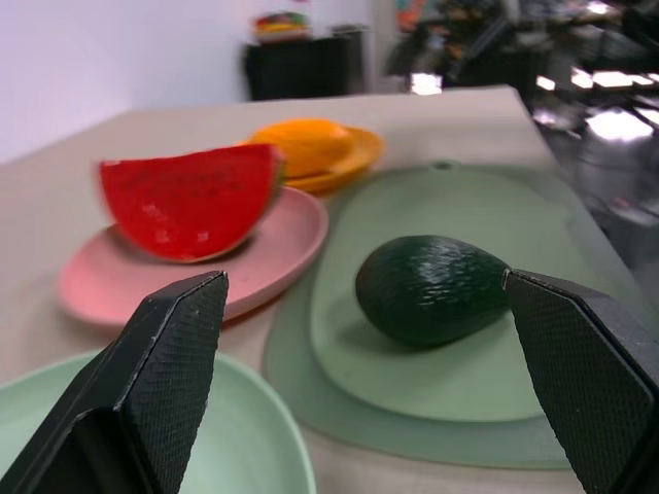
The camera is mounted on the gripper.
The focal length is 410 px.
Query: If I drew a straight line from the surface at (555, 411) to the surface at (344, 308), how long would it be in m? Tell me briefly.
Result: roughly 0.164 m
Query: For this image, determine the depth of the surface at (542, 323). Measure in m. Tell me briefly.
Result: Somewhere near 0.083 m.
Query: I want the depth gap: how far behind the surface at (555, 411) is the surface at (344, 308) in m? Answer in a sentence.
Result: The surface at (344, 308) is farther by 0.161 m.
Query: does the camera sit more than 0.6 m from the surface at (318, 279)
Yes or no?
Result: No.
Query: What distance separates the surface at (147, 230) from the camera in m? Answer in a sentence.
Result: It's 0.305 m away.
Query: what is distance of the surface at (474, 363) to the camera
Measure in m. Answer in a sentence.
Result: The surface at (474, 363) sits about 0.195 m away.
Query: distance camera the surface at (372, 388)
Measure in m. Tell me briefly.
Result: 0.192 m from the camera.
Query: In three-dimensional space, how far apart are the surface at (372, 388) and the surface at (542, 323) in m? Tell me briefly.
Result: About 0.122 m.
